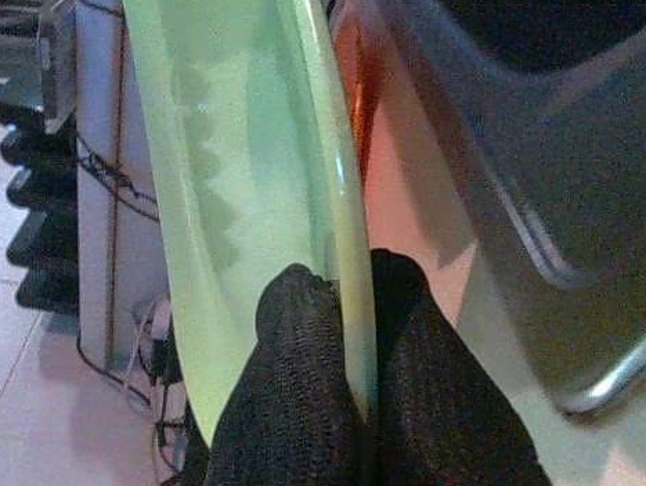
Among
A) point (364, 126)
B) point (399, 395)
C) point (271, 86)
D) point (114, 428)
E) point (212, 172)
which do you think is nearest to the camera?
point (399, 395)

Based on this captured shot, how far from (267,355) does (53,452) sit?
78.4 centimetres

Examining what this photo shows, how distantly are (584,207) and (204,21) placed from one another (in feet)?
0.42

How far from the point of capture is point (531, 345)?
0.14 meters

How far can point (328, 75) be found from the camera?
0.236 feet

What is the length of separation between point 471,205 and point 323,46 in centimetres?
12.9

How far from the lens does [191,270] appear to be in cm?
22.1

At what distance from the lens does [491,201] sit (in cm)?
17.7

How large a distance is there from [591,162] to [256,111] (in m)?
0.10

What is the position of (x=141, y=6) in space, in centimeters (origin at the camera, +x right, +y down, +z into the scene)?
(-6.8, -8.9, 20.6)

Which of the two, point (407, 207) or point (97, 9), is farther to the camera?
point (97, 9)

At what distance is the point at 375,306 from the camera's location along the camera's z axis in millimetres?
73

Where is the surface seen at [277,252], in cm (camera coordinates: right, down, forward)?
(-1.4, 0.3, 17.1)

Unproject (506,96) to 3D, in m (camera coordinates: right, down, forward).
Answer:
(0.059, -0.047, 0.183)

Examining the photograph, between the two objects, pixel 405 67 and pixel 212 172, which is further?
pixel 405 67

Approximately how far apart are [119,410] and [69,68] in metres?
0.49

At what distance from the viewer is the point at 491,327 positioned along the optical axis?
162 mm

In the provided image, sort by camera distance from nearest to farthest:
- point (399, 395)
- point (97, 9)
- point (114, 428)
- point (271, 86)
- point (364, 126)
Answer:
point (399, 395) → point (271, 86) → point (364, 126) → point (97, 9) → point (114, 428)

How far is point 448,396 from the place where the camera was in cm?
6.4

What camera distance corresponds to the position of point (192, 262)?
0.719 ft

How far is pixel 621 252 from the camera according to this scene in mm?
117

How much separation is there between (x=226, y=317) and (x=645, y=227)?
5.45 inches

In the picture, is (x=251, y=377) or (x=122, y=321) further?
(x=122, y=321)
